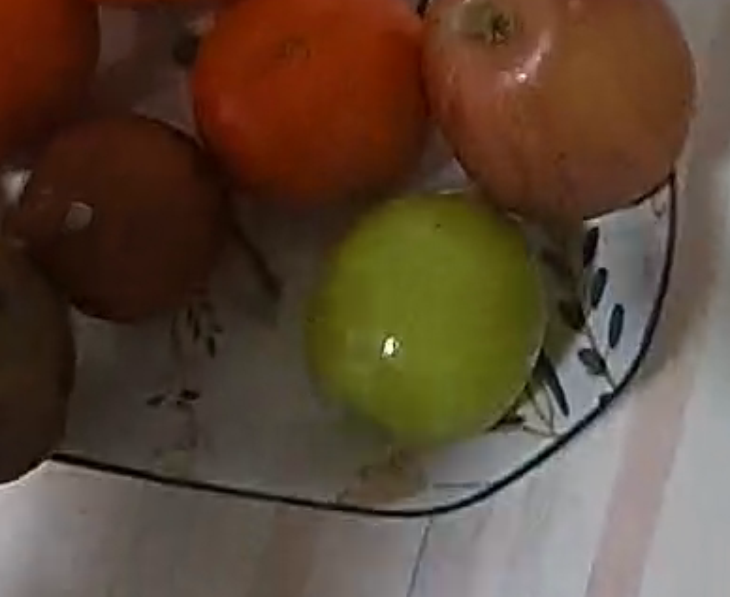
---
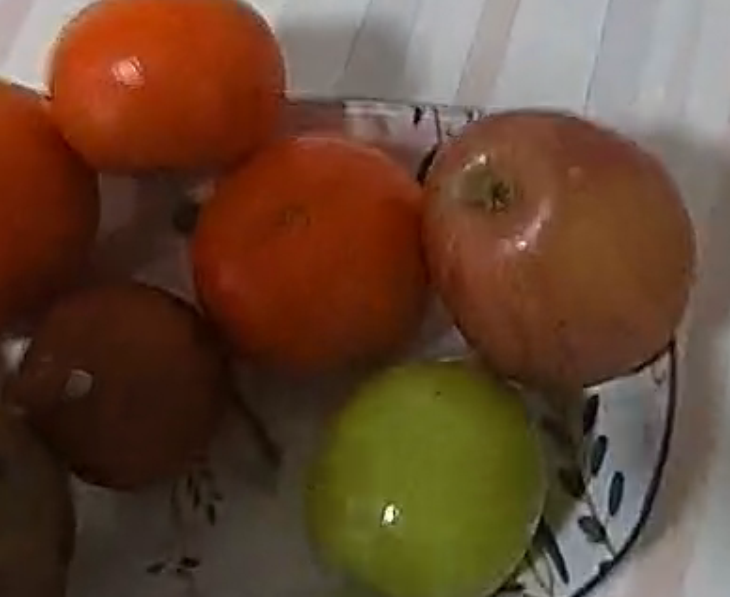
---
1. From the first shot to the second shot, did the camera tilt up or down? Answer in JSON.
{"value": "up"}
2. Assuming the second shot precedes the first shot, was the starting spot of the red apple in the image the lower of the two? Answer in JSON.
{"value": "yes"}
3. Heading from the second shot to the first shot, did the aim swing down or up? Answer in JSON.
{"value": "down"}
